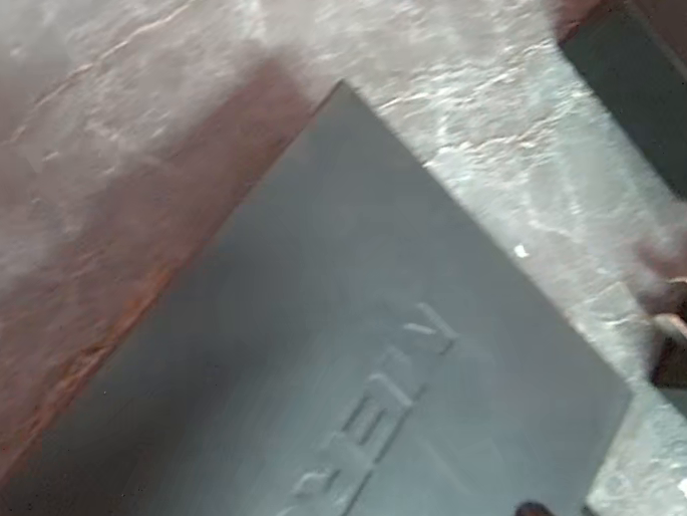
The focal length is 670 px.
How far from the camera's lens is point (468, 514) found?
158mm

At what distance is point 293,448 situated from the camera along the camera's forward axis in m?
0.142

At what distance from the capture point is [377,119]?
158 millimetres

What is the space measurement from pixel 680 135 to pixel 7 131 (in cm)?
18.8

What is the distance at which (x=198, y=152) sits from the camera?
0.164 m

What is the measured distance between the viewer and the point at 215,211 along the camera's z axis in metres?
0.165

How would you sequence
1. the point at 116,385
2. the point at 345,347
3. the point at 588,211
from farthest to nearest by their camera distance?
the point at 588,211 > the point at 345,347 > the point at 116,385

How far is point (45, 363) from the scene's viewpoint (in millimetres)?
145

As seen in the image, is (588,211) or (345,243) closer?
(345,243)

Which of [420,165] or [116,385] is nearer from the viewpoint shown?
[116,385]

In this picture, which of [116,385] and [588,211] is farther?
[588,211]

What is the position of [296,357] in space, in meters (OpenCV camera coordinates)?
(-0.011, 0.018, 0.144)

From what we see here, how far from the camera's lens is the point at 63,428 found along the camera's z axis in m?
0.122

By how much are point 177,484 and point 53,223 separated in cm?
6.0

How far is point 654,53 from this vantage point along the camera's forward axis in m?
0.200

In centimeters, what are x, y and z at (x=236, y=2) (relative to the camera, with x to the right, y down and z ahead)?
(-2.9, -6.4, 17.2)

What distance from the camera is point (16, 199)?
0.145m

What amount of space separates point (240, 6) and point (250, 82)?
0.066 feet

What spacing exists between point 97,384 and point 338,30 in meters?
0.110

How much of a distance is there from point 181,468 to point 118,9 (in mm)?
101

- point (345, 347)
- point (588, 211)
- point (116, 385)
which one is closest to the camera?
point (116, 385)

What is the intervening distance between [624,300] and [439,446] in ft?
0.304

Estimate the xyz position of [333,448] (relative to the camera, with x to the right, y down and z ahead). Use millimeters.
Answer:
(-3, 35, 146)
